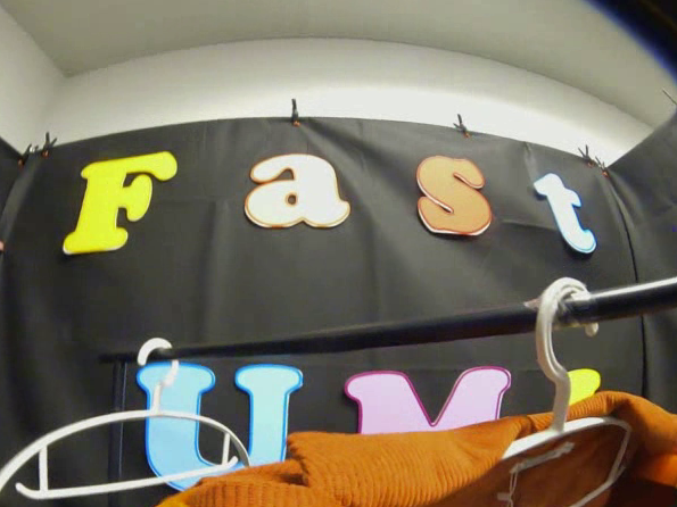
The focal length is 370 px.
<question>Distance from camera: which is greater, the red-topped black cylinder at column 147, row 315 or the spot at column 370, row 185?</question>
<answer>not in this picture</answer>
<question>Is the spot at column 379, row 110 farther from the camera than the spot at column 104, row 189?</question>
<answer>yes</answer>
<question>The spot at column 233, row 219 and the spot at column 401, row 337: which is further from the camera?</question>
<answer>spot at column 233, row 219</answer>
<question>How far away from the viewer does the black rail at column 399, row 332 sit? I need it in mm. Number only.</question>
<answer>226</answer>
